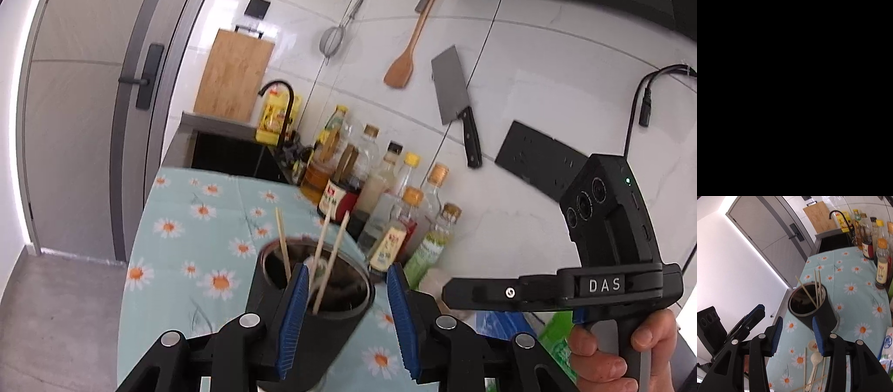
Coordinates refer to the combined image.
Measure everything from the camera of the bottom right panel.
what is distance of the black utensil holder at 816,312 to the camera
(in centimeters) 18.7
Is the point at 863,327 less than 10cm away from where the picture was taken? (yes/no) No
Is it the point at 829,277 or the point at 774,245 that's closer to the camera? point at 829,277
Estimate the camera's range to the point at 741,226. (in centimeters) 101.9
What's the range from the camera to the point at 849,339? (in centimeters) 23.3
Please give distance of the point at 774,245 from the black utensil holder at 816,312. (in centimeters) 139.9
